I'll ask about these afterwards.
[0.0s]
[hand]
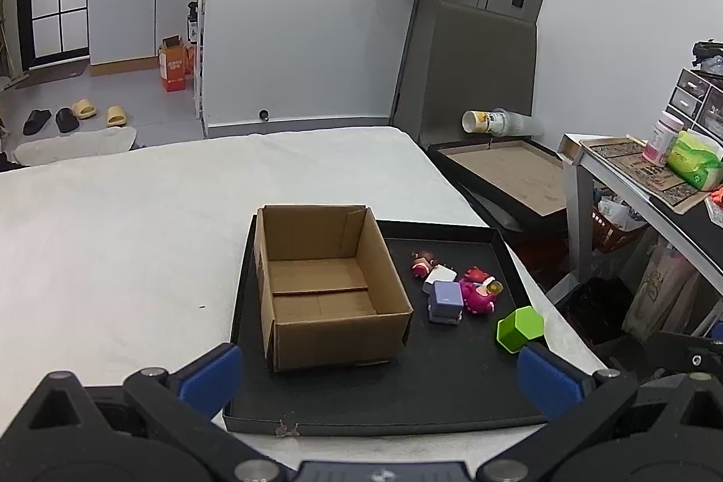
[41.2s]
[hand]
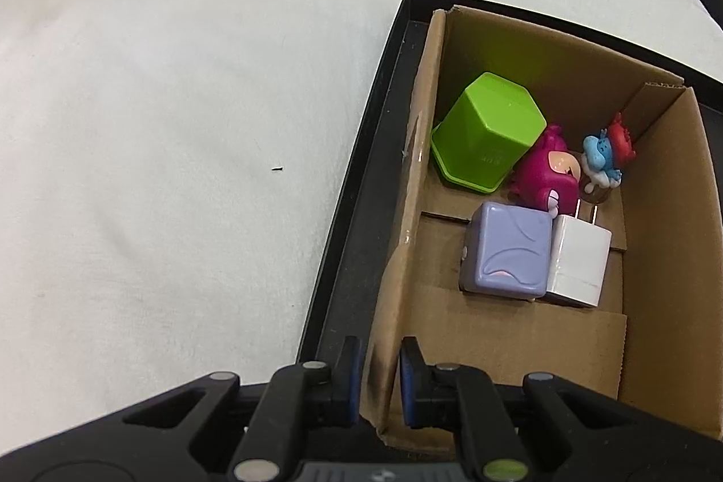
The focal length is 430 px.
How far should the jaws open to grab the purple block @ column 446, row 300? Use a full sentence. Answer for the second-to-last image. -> The purple block @ column 446, row 300 is roughly 4.8 centimetres across.
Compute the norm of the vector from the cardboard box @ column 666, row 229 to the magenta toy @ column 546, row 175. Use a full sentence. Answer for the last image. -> The estimated distance from the magenta toy @ column 546, row 175 to the cardboard box @ column 666, row 229 is 7.7 centimetres.
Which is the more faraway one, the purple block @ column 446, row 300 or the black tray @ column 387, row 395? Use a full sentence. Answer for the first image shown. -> Of the purple block @ column 446, row 300 and the black tray @ column 387, row 395, the camera is farther from the purple block.
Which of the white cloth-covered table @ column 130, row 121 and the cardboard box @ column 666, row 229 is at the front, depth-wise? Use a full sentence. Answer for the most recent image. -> Comparing the white cloth-covered table @ column 130, row 121 and the cardboard box @ column 666, row 229, the smaller distance from the camera belongs to the cardboard box.
